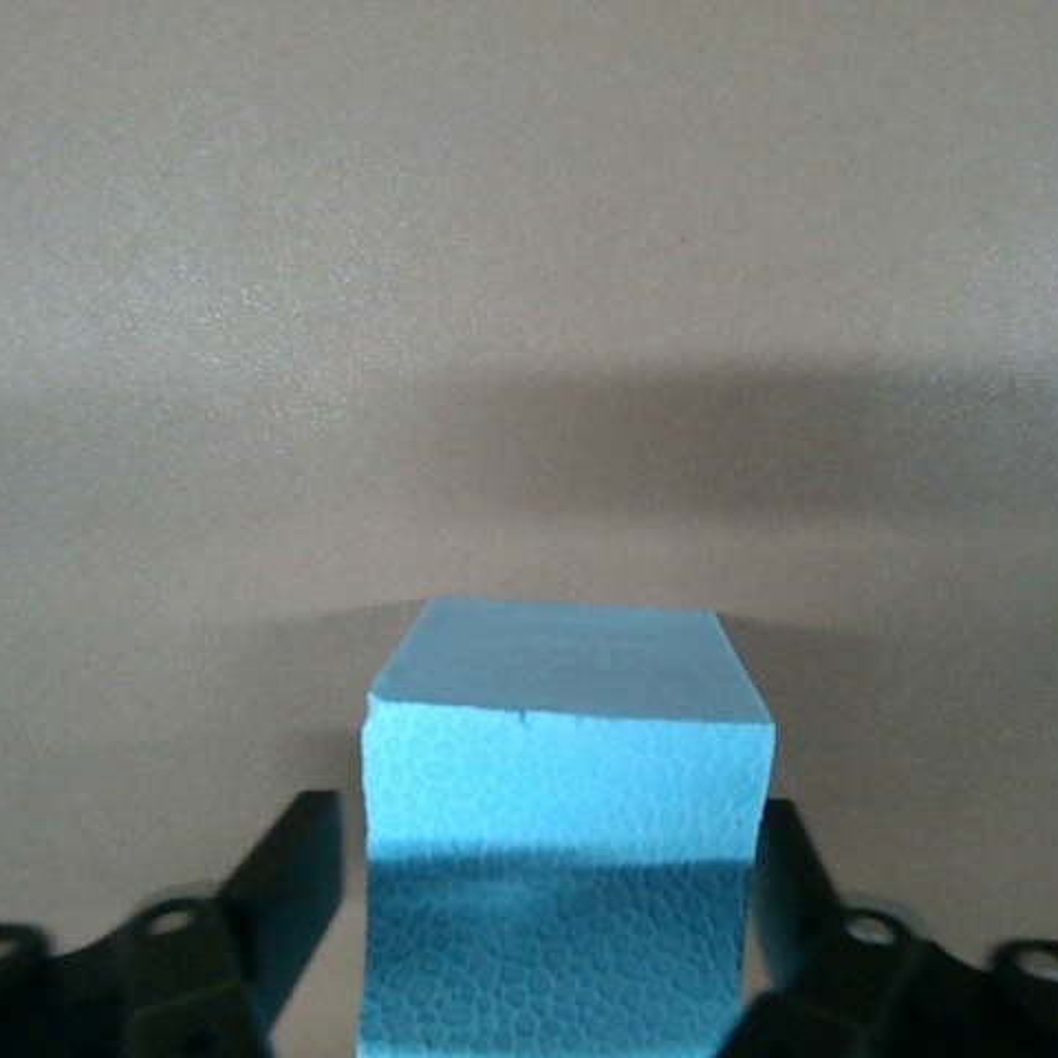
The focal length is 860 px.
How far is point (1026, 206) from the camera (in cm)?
16.7
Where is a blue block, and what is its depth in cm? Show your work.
Position in the image: (565, 759)
Edges: (369, 827), (755, 833)
Size in the image = √((755 - 369)² + (833 - 827)²) = 386 px
Actual size ≈ 5.5 cm
Distance = focal length · actual size / size in the image = 860 · 5.5 / 386 = 12.3 cm
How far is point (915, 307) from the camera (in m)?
0.17
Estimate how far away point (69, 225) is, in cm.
16.3
